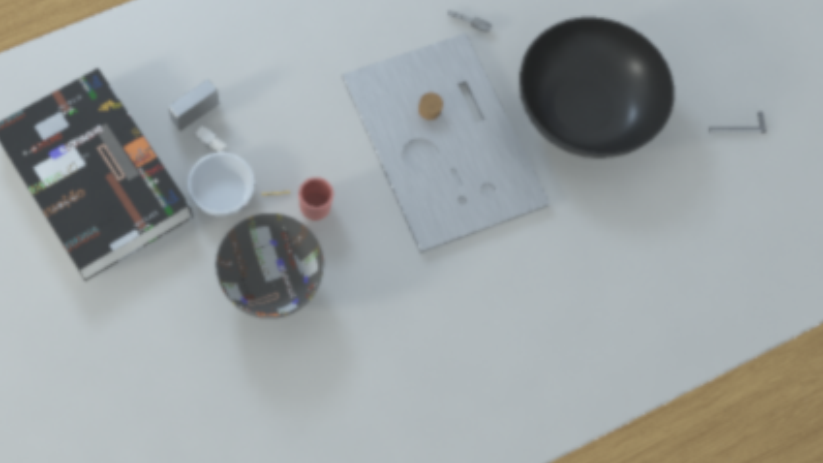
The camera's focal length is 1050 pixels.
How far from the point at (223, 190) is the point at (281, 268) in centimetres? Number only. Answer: 10
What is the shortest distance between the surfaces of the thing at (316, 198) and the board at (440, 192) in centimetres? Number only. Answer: 6
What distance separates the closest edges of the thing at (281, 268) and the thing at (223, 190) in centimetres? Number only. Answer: 3
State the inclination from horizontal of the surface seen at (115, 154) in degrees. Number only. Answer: 0
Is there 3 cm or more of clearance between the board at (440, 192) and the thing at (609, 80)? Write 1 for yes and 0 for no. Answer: 0
